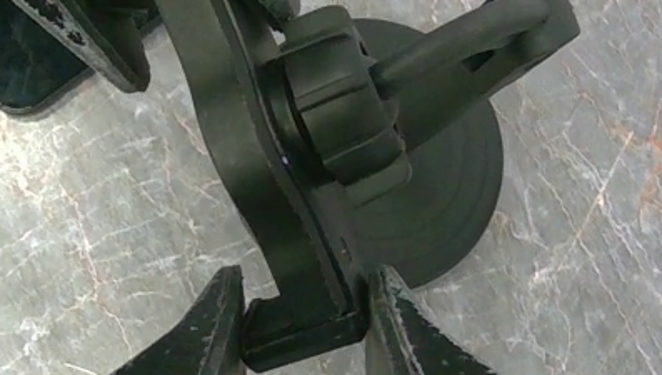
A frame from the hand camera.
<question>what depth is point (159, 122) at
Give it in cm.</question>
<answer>28.5 centimetres.</answer>
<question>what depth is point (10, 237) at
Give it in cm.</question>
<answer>26.7 centimetres.</answer>
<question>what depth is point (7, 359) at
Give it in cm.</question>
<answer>26.1 centimetres.</answer>
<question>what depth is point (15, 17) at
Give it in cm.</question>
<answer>27.1 centimetres.</answer>
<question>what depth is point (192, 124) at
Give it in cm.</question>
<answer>28.7 centimetres.</answer>
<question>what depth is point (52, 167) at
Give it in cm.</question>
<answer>27.4 centimetres.</answer>
